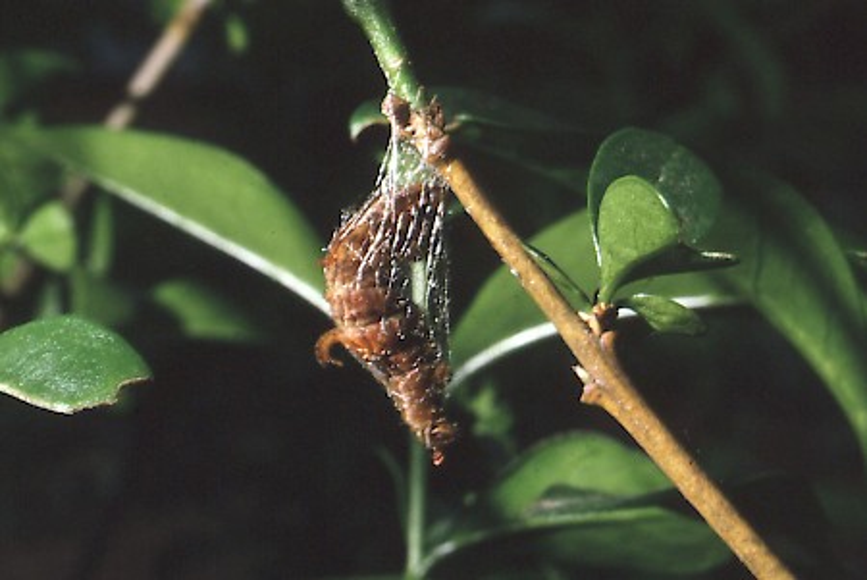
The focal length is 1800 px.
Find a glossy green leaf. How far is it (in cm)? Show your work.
Location: (199, 197)
Endpoints: (41, 131), (318, 259)
Size in the image = √((318 - 41)² + (259 - 131)²) = 305 px
True size ≈ 2.4 cm
Distance from the camera = focal length × true size / size in the image = 1800 × 2.4 / 305 = 14.2 cm
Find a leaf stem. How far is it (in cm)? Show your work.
Location: (415, 507)
Endpoints: (411, 579), (417, 442)
Size in the image = √((417 - 411)² + (579 - 442)²) = 137 px
True size ≈ 1.1 cm
Distance from the camera = focal length × true size / size in the image = 1800 × 1.1 / 137 = 14.5 cm
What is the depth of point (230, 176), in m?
0.143
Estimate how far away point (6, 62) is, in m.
0.177
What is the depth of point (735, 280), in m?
0.128
